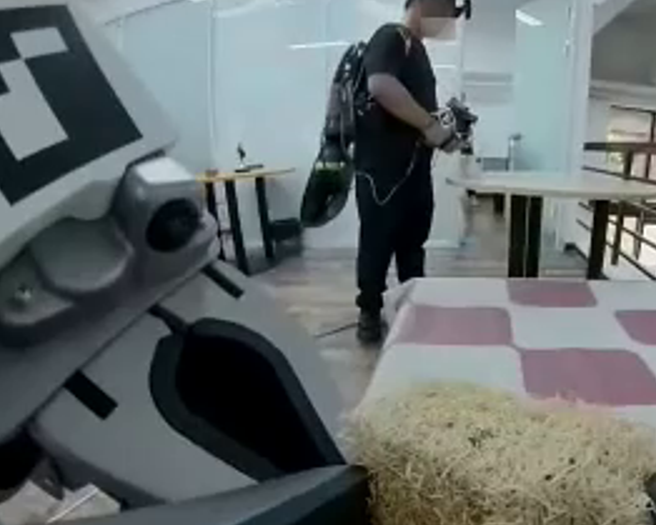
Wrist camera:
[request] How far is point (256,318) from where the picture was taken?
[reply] Around 150 mm.
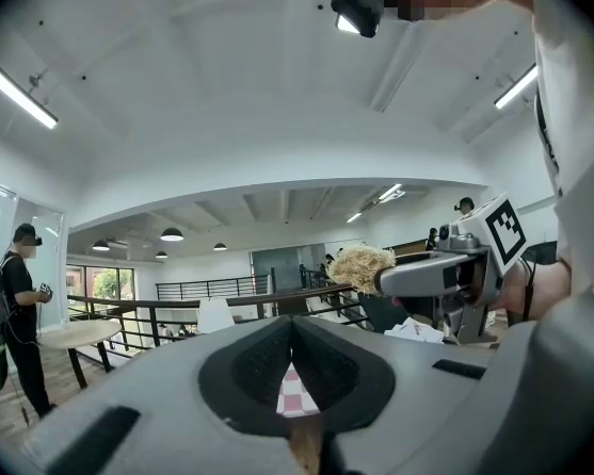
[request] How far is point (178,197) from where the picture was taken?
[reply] Around 1559 mm.
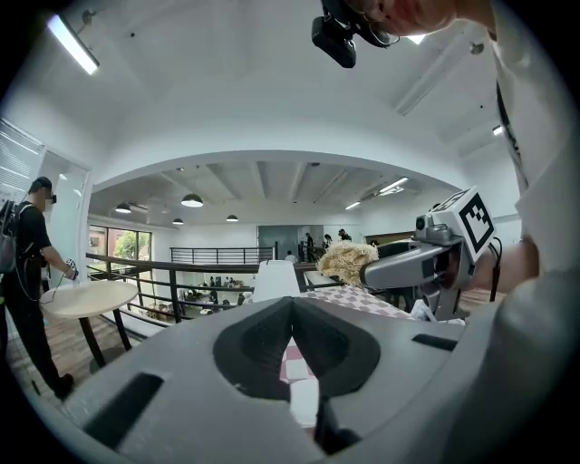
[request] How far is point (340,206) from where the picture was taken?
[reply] Around 7066 mm.
